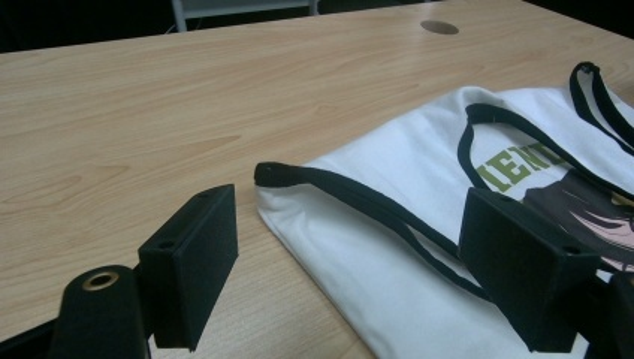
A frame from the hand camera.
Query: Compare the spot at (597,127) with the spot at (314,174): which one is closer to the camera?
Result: The spot at (314,174).
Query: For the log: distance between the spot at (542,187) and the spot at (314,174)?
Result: 154 mm.
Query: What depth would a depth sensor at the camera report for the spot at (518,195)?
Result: 204 mm.
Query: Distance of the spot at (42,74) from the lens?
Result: 267 mm.
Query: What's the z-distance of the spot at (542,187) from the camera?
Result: 210 mm.
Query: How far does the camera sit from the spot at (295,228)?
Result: 168 mm.
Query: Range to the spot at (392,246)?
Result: 167 mm.
